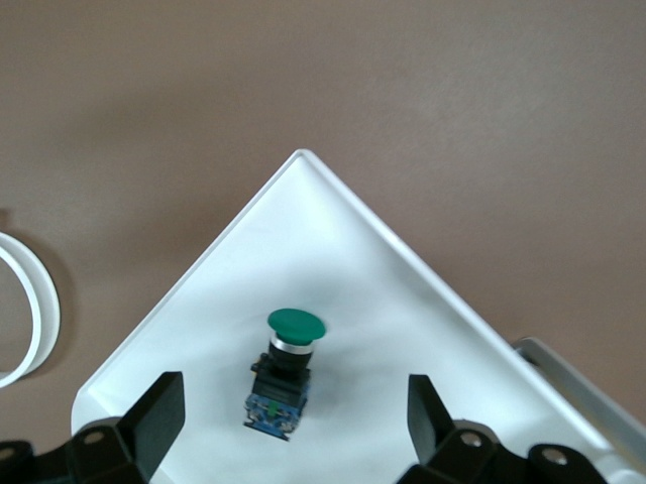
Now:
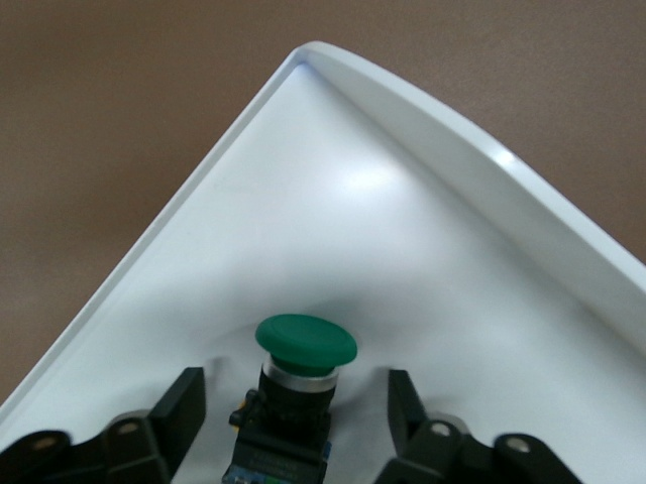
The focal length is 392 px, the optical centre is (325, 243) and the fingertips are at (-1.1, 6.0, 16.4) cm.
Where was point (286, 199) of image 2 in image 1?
[288, 237]
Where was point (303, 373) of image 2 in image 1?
[294, 343]
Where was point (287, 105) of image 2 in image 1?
[291, 180]
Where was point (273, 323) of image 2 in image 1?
[277, 313]
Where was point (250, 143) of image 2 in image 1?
[268, 203]
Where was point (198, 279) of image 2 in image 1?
[233, 284]
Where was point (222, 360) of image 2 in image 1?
[247, 333]
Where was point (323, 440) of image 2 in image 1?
[304, 381]
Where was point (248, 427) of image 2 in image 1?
[261, 372]
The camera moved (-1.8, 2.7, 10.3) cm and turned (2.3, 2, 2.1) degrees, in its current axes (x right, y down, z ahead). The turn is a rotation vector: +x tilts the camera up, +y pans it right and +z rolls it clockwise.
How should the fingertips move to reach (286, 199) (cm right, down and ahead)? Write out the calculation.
In image 1: (288, 237)
Lens distortion: small
Without the rotation = (288, 237) rotated by (-2.3, -2, -2.1) degrees = (274, 254)
Shift in y = 254 - 199 = 55 px
Pixels from centre = 254 - 243 = 11 px
Depth = (focal length * move down - pixels from centre * move ahead) / shift = (392 * 2.7 - 11 * 10.3) / 55 = (1058.4 - 113.3) / 55 = 945.1 / 55 = 17.2 cm
Right of the camera = (x - centre x) * depth / focal length = (286 - 325) * 17.2 / 392 = -1.7 cm
Down from the camera = (y - centre y) * depth / focal length = (199 - 243) * 17.2 / 392 = -1.9 cm
From the fingertips = (right, down, depth) - fingertips = (-1.7, -1.9, 17.2) - (-1.1, 6.0, 16.4) = (-0.6, -7.9, 0.8) cm
Between the fingers? no
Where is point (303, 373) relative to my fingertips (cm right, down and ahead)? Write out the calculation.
In image 1: (294, 343)
Lens distortion: small
Without the rotation = (294, 343) rotated by (-2.3, -2, -2.1) degrees = (284, 362)
Shift in x = 284 - 303 = -19 px
Pixels from centre = 284 - 325 = -41 px
Depth = (focal length * move right - pixels from centre * move ahead) / shift = (392 * (-1.8) - (-41) * 10.3) / (-19) = (-705.6 - (-422.3)) / (-19) = -283.3 / (-19) = 14.9 cm
Right of the camera = (x - centre x) * depth / focal length = (303 - 325) * 14.9 / 392 = -0.8 cm
Down from the camera = (y - centre y) * depth / focal length = (373 - 243) * 14.9 / 392 = 4.9 cm
From the fingertips = (right, down, depth) - fingertips = (-0.8, 4.9, 14.9) - (-1.1, 6.0, 16.4) = (0.3, -1.1, -1.5) cm
Between the fingers? maybe
